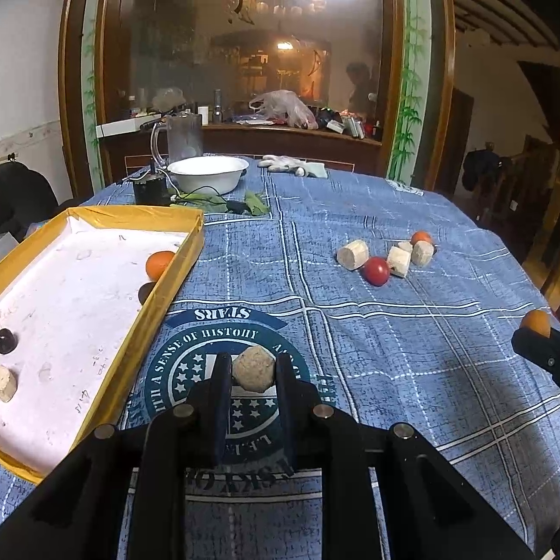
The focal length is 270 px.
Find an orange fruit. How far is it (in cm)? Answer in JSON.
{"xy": [159, 261], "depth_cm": 24.5}
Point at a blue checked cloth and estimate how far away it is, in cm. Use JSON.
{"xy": [419, 350], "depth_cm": 20.8}
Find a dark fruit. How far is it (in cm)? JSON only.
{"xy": [376, 271], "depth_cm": 27.1}
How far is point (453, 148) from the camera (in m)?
2.87
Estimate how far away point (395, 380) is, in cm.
18.3
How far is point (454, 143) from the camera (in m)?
2.81
